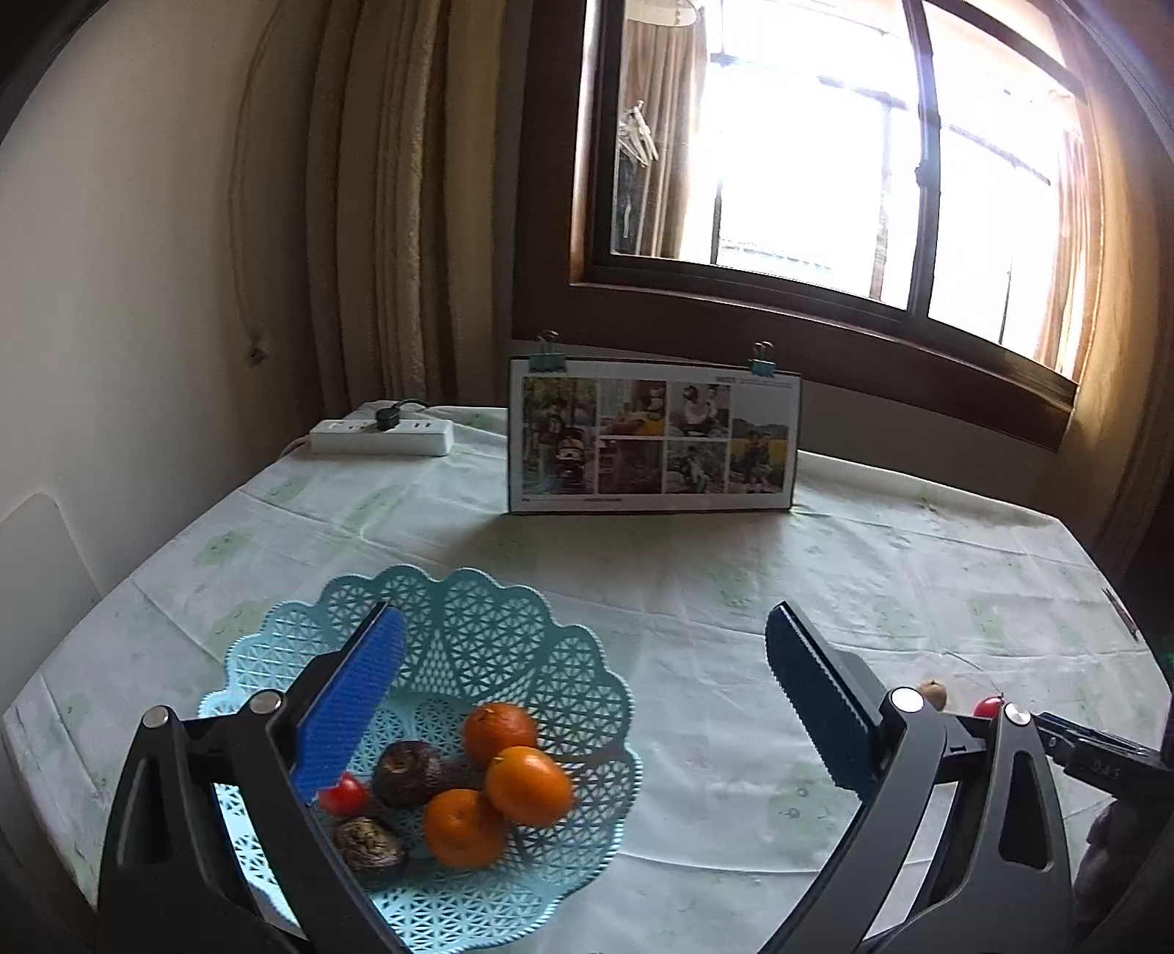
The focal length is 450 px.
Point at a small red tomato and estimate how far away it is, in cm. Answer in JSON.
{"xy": [348, 800], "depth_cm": 15.2}
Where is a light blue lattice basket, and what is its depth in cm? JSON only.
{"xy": [483, 641], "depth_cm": 25.3}
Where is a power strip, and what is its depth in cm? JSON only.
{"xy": [425, 435], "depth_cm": 50.5}
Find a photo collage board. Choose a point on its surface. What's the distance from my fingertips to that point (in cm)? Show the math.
Where the fingertips would meet: pixel (581, 600), depth ~ 13.1 cm
Photo collage board: pixel (601, 435), depth ~ 41.1 cm
Ahead = object depth - fingertip depth = 41.1 - 13.1 = 28.0 cm
Right of the fingertips ~ 1.7 cm
Down from the fingertips ~ -7.7 cm
Distance = sqrt(ahead**2 + right**2 + down**2) = sqrt(28.0**2 + 1.7**2 + (-7.7)**2) = 29.1 cm
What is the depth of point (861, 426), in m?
0.73
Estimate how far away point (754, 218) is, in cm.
81.8
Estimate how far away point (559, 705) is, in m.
0.22
